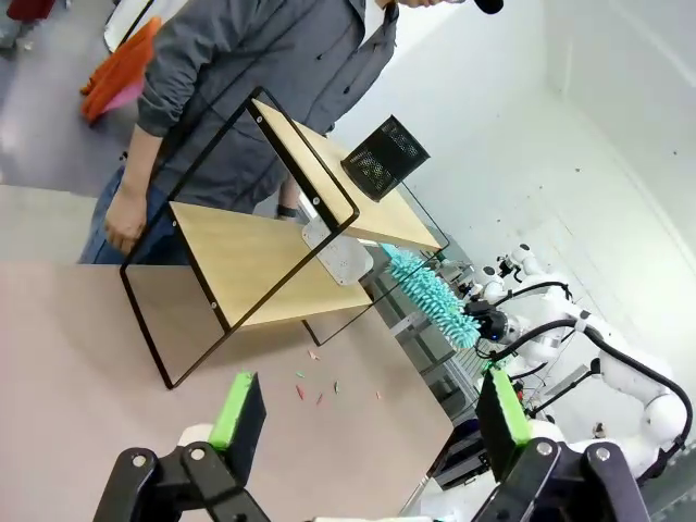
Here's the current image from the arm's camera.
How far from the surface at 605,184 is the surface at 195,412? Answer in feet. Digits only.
11.8
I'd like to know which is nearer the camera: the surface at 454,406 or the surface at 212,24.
surface at 212,24
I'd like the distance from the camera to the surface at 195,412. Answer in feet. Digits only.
1.6
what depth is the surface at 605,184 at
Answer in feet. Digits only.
9.6
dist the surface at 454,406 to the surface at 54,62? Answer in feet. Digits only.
12.3
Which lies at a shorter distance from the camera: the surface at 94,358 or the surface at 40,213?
surface at 94,358
